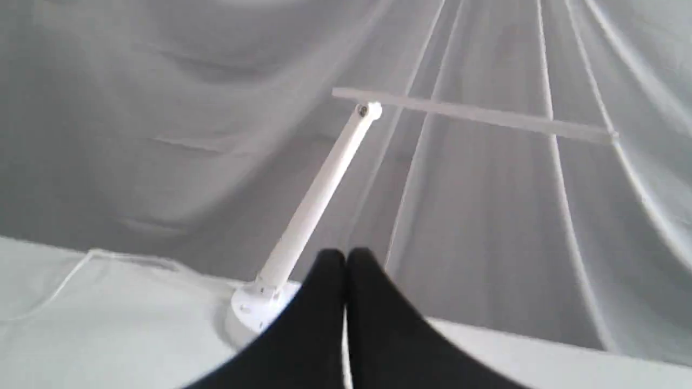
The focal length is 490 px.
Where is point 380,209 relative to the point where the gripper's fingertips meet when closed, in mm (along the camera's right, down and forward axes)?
(118, 103, 1339)

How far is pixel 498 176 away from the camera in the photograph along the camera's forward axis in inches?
57.96

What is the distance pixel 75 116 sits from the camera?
4.501 feet

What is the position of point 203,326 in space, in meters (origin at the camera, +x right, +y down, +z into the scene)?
(-0.165, 0.194, 0.592)

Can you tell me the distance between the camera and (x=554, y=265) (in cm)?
153.4

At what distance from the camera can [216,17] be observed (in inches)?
54.19

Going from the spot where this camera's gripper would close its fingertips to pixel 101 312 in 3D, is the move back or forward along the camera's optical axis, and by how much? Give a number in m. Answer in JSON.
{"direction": "forward", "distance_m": 0.447}

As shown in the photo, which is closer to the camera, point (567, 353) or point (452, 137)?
point (567, 353)

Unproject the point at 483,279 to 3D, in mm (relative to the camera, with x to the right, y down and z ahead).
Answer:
(442, 351, 1517)

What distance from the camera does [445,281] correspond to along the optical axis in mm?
1502

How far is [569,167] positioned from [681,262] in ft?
1.76

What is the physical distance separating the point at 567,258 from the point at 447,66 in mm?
710

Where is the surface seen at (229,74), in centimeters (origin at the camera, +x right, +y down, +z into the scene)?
(-32.0, -26.4, 140.6)

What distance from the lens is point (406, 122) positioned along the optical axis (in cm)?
143.1

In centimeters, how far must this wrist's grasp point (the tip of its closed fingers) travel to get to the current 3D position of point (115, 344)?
49.4

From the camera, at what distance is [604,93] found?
4.945 feet

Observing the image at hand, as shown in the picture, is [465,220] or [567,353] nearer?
[567,353]

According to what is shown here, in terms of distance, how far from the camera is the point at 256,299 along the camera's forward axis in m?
0.62

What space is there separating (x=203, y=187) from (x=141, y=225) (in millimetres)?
218

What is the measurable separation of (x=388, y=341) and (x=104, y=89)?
147.4cm

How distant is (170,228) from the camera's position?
146.9 cm

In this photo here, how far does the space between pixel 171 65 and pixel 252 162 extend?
35.6 cm

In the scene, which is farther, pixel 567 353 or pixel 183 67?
pixel 183 67

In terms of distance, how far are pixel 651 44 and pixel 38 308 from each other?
1.71 meters

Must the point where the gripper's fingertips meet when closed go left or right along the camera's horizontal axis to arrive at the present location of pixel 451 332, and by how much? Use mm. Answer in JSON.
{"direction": "right", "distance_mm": 164}
